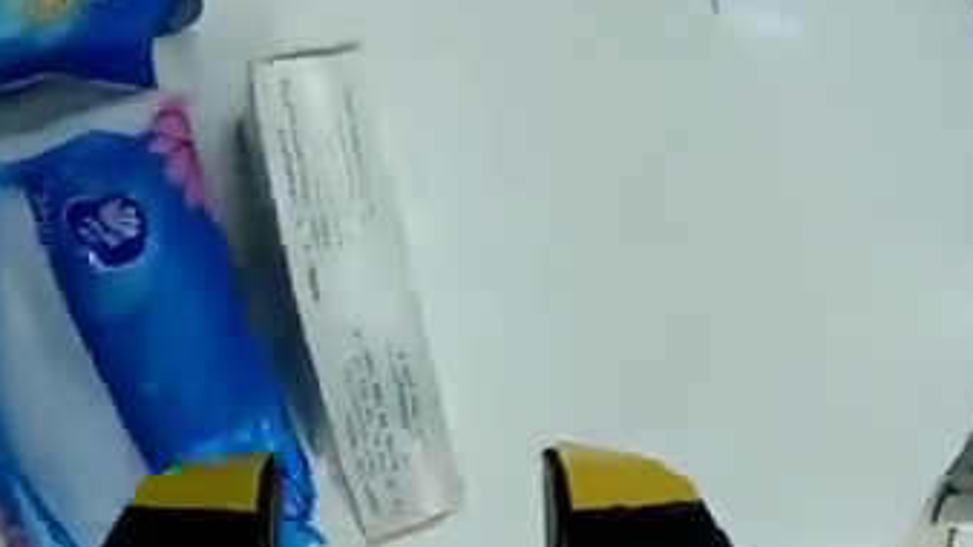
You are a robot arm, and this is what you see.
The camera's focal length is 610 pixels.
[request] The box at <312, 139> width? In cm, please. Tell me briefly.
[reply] About 2.6 cm.
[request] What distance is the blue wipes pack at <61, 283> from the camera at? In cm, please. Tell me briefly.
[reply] Around 11.1 cm.
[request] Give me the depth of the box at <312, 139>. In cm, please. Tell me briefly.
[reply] The camera is 13.0 cm from the box at <312, 139>.
